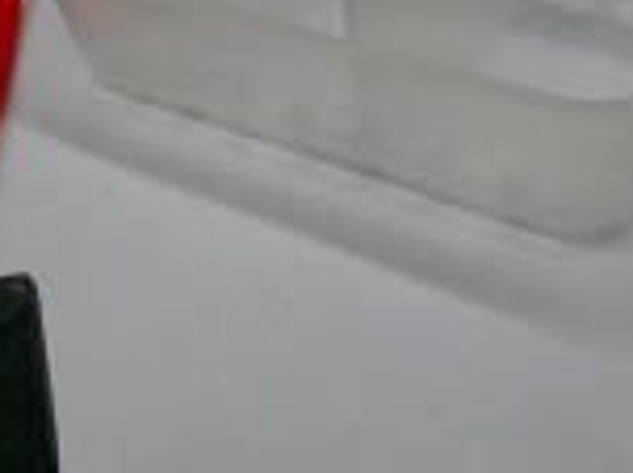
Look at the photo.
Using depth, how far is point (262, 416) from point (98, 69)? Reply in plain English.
Close to 6.6 inches.
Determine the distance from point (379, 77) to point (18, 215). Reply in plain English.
I get 4.8 inches.
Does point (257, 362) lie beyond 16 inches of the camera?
No.
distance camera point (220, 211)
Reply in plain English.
It's roughly 11.1 inches from the lens.
